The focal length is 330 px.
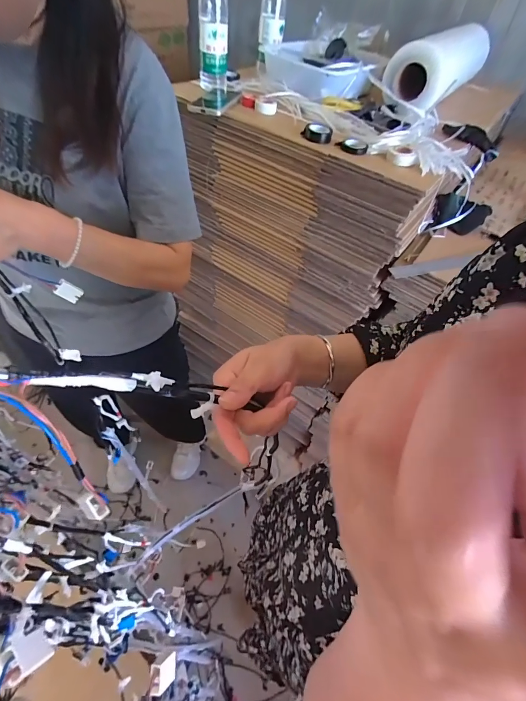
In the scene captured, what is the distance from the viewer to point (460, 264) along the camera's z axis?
679 millimetres

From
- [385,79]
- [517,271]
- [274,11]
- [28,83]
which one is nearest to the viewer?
[517,271]

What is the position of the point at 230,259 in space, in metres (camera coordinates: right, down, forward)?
(-0.096, -0.269, 0.985)

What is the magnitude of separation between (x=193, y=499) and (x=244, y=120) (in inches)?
50.23

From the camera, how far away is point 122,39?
0.41 meters

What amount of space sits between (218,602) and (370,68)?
1.61 meters

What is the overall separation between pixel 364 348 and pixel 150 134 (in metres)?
0.40

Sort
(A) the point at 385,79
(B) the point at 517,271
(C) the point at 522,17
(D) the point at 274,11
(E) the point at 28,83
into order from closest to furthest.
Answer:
(B) the point at 517,271
(E) the point at 28,83
(A) the point at 385,79
(D) the point at 274,11
(C) the point at 522,17

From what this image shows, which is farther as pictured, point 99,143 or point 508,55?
point 508,55

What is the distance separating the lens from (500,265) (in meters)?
0.25

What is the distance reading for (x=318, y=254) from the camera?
787 millimetres

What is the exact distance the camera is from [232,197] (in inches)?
33.19

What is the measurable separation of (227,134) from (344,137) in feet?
0.85

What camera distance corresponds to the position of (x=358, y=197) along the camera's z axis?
2.142ft

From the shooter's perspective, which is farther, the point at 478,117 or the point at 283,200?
the point at 478,117

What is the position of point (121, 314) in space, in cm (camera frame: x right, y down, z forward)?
(-26.6, -6.9, 63.1)

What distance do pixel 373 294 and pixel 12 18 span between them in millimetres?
685

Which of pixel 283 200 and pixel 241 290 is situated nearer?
pixel 283 200

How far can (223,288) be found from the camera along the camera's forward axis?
3.536 ft

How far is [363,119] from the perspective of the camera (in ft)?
2.40

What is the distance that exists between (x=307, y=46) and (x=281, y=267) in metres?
0.60

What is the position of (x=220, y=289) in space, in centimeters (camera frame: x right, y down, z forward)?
(-13.9, -19.8, 109.0)

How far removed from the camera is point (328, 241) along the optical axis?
0.76 meters
